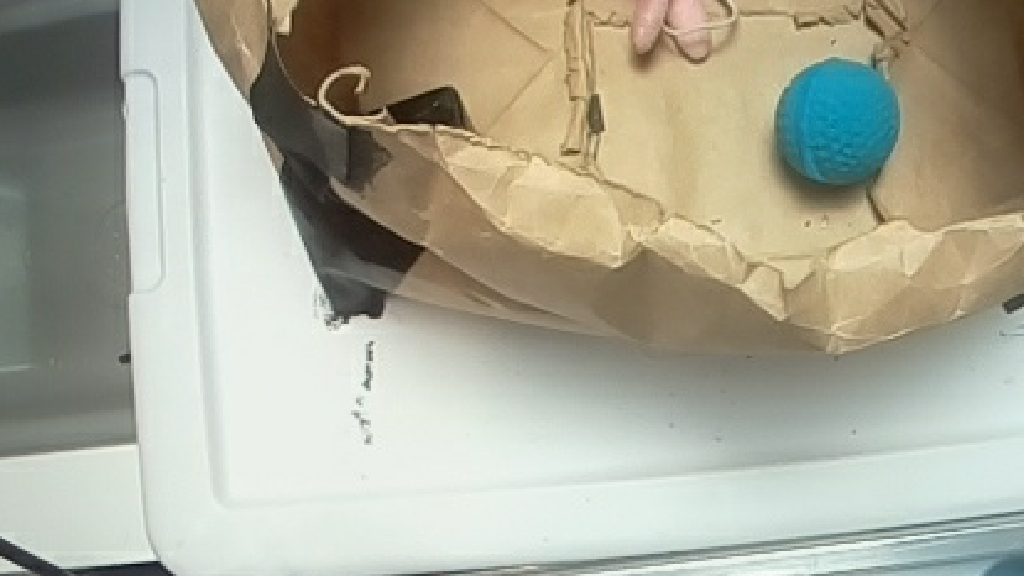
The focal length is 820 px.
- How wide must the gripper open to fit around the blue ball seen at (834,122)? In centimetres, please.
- 4.0 centimetres.
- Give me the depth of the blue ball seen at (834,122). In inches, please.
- 10.3 inches.
